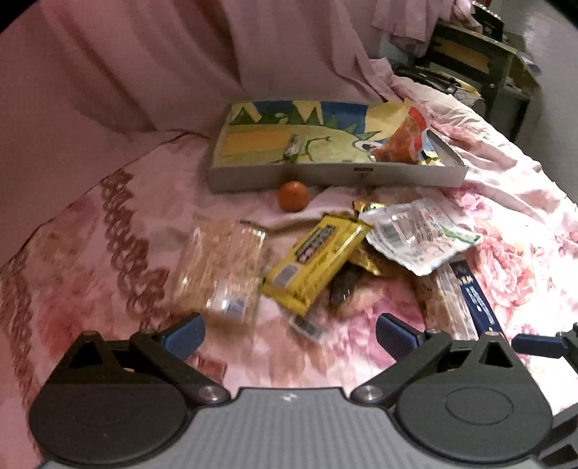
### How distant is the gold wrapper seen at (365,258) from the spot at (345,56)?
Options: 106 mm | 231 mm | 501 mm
501 mm

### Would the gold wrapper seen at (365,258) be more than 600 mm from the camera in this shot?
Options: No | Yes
No

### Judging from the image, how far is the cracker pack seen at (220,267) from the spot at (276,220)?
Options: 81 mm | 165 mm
81 mm

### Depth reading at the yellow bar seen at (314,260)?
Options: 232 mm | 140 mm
232 mm

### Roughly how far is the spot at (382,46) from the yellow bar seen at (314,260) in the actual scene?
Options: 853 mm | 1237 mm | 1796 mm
853 mm

